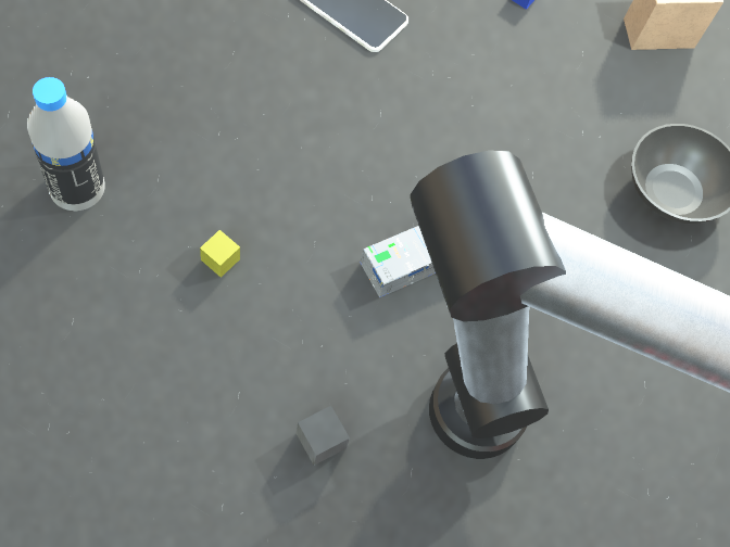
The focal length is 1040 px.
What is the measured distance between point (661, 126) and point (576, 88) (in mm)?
120

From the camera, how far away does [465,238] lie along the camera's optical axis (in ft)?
2.056

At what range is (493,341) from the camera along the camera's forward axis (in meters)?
0.772

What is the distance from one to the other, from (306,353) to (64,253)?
283mm

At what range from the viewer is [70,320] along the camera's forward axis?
3.519ft

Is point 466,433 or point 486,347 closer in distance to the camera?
point 486,347

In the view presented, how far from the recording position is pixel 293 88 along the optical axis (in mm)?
1225

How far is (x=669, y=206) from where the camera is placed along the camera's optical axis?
120.4 centimetres

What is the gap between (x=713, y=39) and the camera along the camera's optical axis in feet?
4.334

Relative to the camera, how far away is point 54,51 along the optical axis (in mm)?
1213

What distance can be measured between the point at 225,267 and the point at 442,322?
24.0cm

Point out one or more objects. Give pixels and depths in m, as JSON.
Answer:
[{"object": "box", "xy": [668, 23], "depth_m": 1.259}, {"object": "cube", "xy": [219, 253], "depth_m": 1.091}]

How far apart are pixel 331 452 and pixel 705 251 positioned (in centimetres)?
49.2

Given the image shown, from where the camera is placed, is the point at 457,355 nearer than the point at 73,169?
Yes

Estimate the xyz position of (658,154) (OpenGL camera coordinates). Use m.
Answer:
(0.342, 0.139, -1.222)

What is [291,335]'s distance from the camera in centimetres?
109.2

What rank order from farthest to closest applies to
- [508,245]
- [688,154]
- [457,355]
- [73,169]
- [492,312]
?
1. [688,154]
2. [73,169]
3. [457,355]
4. [492,312]
5. [508,245]

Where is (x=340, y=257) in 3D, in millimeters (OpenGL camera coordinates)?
(-27, 17, -1137)
